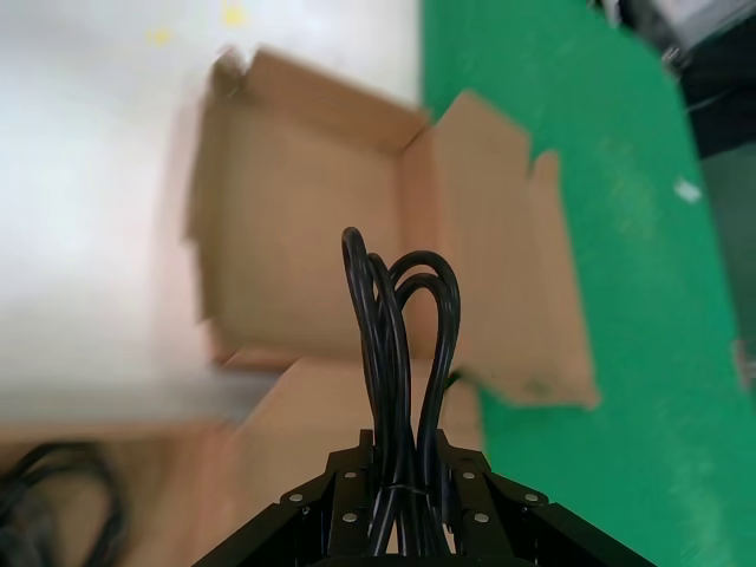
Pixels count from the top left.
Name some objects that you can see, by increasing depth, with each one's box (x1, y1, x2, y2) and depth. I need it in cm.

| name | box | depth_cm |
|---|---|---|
| open cardboard box | [0, 421, 247, 567] | 29.4 |
| open cardboard box | [189, 50, 598, 405] | 40.9 |

